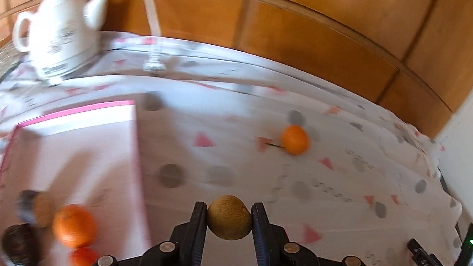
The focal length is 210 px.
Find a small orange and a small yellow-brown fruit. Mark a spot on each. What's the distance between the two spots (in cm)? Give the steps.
Small orange: pixel (74, 225), depth: about 11.9 cm
Small yellow-brown fruit: pixel (228, 216), depth: about 10.8 cm
Gap across the image: about 12.0 cm
Depth gap = 11.9 - 10.8 = 1.1 cm
Straight-line distance = sqrt(gap across the image^2 + depth gap^2) = sqrt(12.0^2 + 1.1^2) = 12.1 cm
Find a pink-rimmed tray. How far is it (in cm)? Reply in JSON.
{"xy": [80, 155], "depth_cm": 18.8}
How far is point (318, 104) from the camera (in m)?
0.310
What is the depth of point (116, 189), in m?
0.178
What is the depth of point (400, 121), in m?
0.411
